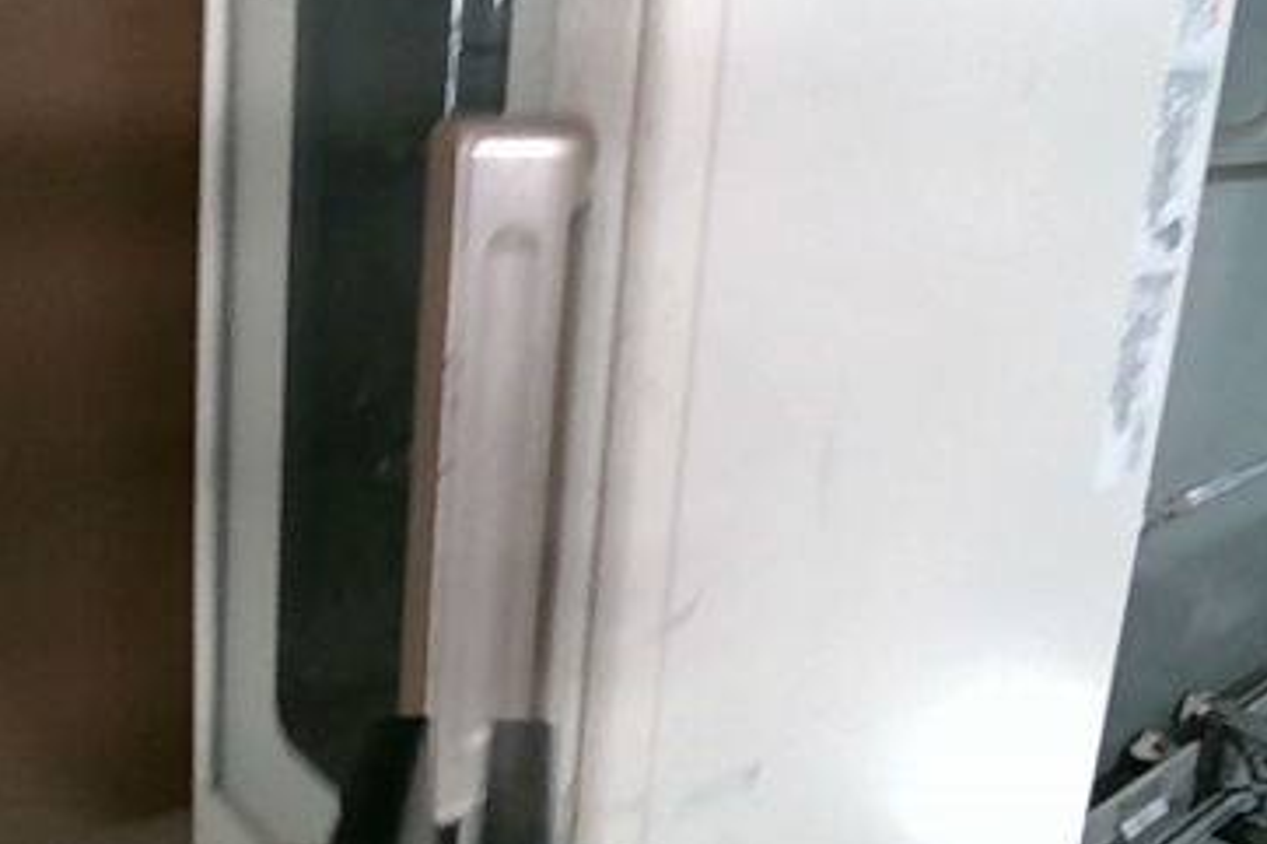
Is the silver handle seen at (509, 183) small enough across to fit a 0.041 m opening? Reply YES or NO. YES
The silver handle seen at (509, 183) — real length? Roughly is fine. 0.13 m
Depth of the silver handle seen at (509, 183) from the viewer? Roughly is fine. 0.23 m
